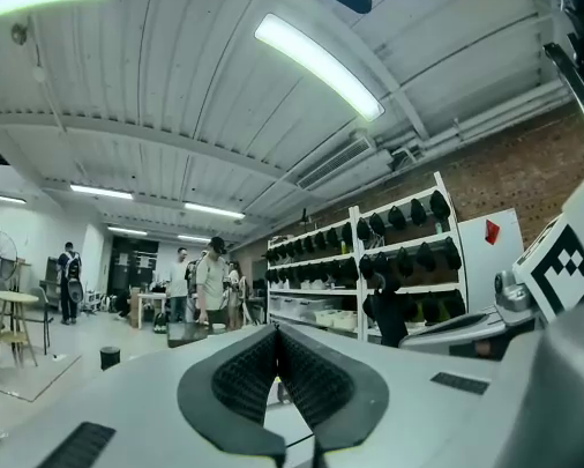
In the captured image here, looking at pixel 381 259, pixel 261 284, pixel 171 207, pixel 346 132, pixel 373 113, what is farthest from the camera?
pixel 261 284

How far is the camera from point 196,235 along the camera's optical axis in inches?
195.05

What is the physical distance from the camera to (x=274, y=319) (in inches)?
127.44

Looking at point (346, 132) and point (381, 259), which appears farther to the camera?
point (346, 132)

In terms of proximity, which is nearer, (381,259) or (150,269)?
(381,259)

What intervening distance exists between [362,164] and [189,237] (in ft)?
16.02

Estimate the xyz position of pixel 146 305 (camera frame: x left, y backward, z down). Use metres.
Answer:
(4.206, -3.815, 2.086)

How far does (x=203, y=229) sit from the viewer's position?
16.644 feet

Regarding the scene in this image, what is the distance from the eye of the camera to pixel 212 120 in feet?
6.01

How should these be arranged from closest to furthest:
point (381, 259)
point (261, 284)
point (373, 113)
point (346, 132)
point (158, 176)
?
point (373, 113) → point (381, 259) → point (346, 132) → point (158, 176) → point (261, 284)

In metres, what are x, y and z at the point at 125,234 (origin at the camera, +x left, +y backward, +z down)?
(4.972, -3.886, -0.044)

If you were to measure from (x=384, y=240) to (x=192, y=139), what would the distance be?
3.12m

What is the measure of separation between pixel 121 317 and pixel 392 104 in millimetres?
6937

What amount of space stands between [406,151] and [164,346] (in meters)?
4.71

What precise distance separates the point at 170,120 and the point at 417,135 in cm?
312.2

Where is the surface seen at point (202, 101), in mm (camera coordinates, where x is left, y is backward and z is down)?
(966, -1541, -1518)

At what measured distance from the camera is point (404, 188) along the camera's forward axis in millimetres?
2360

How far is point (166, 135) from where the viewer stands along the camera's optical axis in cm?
180.6

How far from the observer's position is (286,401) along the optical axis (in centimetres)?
35.0

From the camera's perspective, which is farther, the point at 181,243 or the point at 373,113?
the point at 181,243

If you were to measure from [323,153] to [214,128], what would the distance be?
162.8 cm

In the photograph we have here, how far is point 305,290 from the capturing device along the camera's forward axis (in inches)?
106.54

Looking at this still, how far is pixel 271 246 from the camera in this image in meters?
3.69
